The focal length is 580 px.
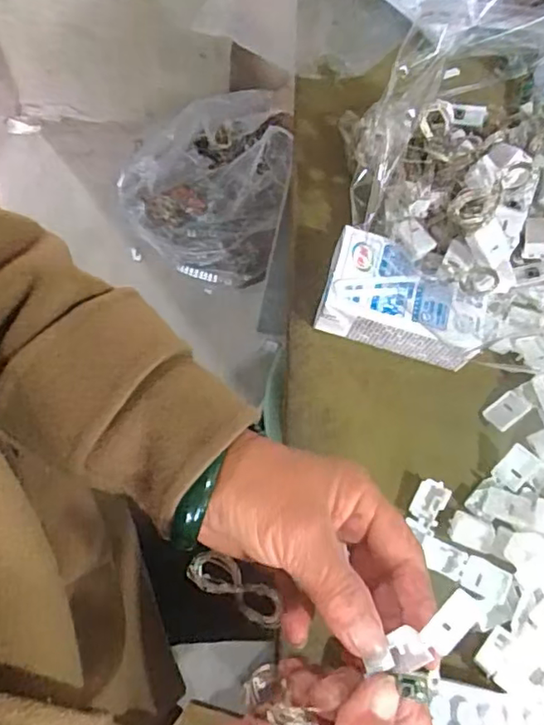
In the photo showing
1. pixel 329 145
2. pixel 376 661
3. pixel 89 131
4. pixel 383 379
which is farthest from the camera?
pixel 89 131

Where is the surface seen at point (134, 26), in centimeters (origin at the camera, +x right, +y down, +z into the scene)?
(-24.0, -58.8, 101.9)

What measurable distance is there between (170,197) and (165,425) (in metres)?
0.88

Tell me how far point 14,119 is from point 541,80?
110.2cm

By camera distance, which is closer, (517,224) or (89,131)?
(517,224)

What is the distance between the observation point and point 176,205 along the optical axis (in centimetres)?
106.8

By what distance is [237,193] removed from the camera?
1.11m

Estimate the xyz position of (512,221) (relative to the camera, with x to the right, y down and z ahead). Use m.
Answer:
(0.151, -0.088, 0.364)

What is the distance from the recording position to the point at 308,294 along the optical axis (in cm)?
42.6

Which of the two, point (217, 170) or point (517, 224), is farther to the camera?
point (217, 170)

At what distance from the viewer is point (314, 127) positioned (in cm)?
46.5

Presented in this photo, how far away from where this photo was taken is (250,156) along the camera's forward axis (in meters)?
1.12

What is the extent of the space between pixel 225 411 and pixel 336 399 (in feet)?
0.49

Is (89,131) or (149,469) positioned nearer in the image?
(149,469)

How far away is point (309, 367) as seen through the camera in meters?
0.40

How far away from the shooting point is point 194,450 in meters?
0.25

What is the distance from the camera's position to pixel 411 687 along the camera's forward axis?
0.23 meters

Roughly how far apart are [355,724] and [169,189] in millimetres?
974

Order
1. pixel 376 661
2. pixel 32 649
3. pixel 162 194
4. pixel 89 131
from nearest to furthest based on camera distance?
pixel 32 649, pixel 376 661, pixel 162 194, pixel 89 131

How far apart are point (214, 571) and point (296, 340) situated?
0.560 ft

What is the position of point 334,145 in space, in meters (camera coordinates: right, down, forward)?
(0.050, -0.173, 0.464)

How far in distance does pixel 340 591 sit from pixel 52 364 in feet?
0.52

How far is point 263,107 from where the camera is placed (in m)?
1.15
